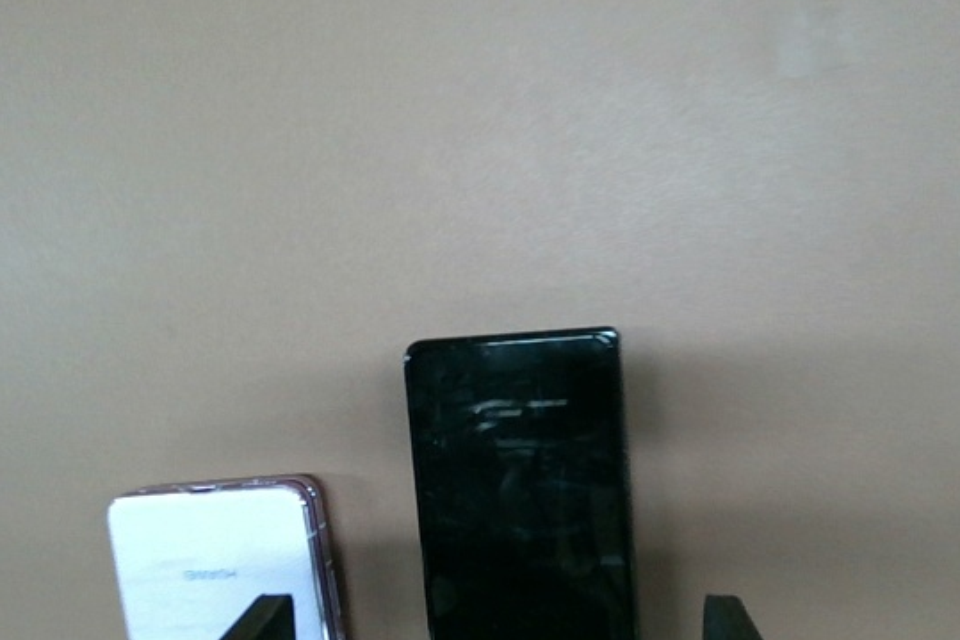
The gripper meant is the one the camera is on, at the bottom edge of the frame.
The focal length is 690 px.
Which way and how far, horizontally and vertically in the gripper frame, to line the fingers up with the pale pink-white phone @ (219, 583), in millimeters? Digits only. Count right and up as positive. [-101, -25]
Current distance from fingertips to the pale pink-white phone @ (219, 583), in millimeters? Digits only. 126
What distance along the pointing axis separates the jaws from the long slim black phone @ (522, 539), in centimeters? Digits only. 5.9
